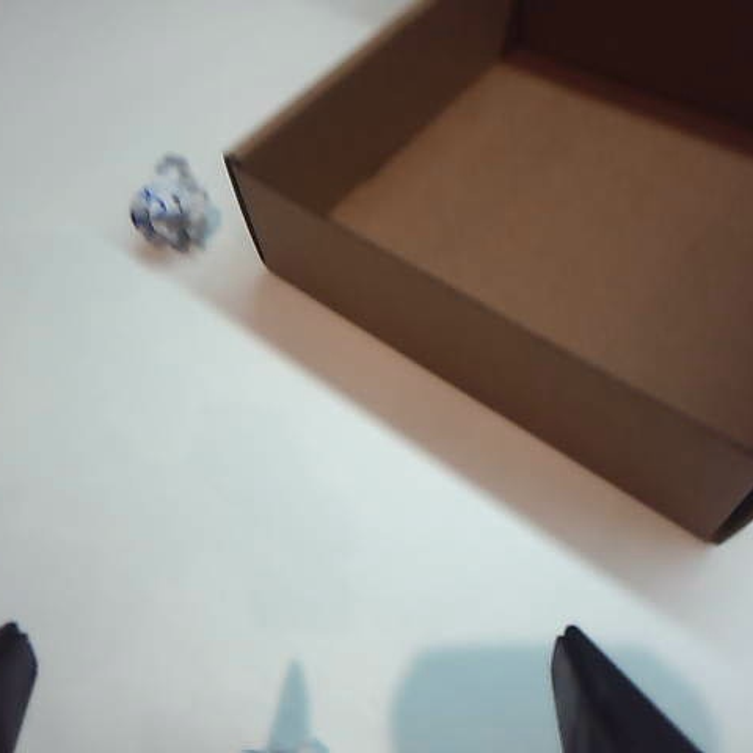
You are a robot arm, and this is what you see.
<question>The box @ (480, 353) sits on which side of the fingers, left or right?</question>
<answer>right</answer>
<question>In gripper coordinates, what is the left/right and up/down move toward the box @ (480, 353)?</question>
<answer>right by 0.044m, down by 0.033m</answer>
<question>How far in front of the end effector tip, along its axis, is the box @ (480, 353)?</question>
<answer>0.139m</answer>
